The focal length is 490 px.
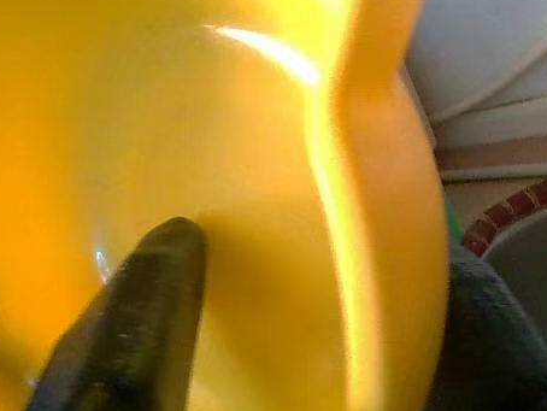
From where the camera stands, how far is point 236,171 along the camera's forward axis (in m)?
0.103

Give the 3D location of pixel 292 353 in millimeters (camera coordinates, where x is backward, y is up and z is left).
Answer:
(-101, -31, -4)

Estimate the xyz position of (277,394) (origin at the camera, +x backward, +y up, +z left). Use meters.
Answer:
(-0.103, -0.040, -0.001)

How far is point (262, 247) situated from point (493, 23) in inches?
15.62

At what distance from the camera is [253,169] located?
0.328 ft

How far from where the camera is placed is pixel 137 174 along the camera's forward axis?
0.384 feet

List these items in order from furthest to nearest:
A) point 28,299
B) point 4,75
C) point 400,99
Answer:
point 28,299, point 4,75, point 400,99

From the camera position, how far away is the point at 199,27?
0.096 metres

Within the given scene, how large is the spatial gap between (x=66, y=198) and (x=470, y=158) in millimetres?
420

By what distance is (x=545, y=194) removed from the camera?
0.378m

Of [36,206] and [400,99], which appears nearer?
[400,99]

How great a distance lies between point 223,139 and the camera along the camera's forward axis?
0.103 meters

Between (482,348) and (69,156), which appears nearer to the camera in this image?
(482,348)

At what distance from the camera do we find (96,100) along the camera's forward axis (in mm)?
111

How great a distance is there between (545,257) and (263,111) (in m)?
0.350

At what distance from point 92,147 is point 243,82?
4.5cm

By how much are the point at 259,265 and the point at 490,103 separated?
41.6cm

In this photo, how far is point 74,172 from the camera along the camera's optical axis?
0.395ft

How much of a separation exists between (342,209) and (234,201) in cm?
5.6

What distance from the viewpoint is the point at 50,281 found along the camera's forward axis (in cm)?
12.7

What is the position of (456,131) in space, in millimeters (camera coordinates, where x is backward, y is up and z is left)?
(-488, 72, -179)

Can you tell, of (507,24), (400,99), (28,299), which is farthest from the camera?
(507,24)

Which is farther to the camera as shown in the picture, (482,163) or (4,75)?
(482,163)
